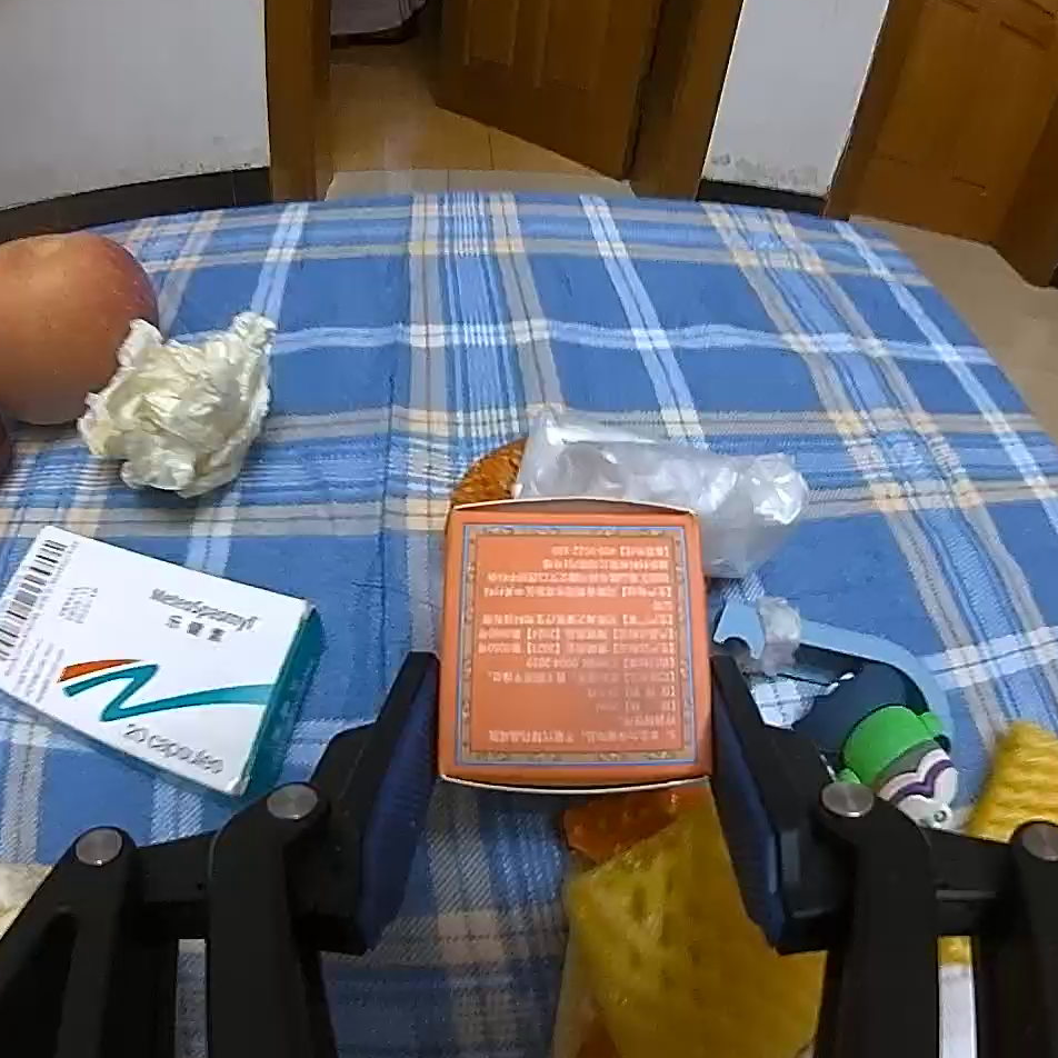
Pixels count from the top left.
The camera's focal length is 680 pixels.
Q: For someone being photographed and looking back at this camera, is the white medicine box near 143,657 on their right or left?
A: right
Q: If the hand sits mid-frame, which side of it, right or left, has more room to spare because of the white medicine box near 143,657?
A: right
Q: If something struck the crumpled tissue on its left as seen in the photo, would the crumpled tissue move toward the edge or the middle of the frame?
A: the middle
